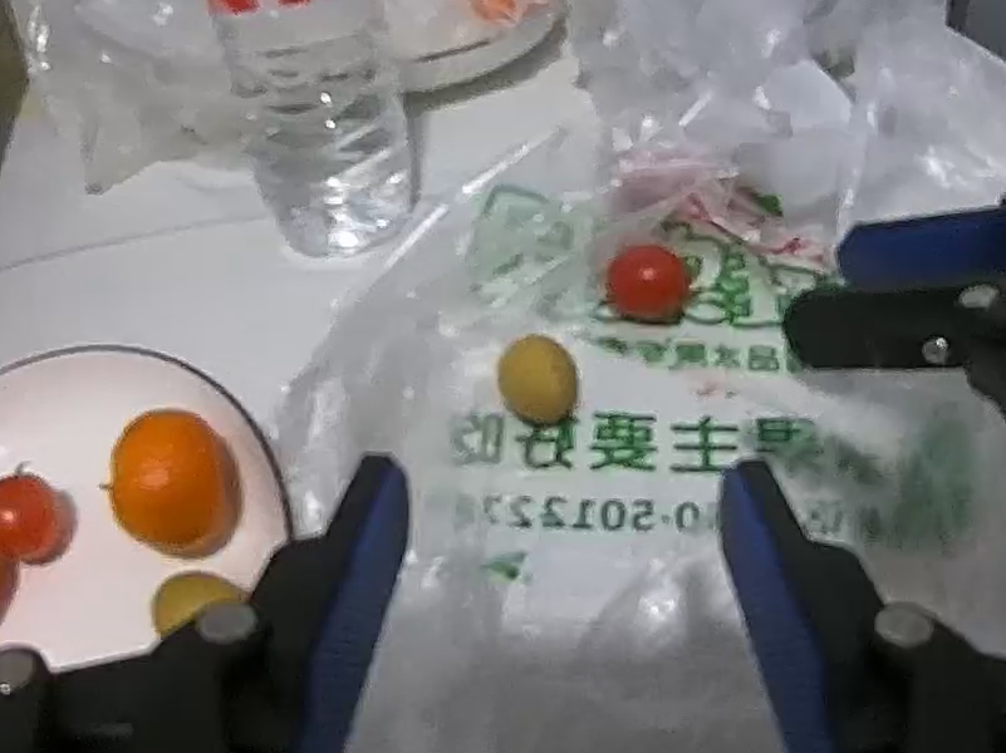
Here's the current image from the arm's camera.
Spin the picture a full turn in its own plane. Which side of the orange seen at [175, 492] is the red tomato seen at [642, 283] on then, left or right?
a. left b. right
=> b.
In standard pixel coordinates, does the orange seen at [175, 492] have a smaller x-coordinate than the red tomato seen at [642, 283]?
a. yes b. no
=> a.
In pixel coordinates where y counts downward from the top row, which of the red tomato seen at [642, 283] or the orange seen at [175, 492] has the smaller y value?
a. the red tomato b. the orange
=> a.
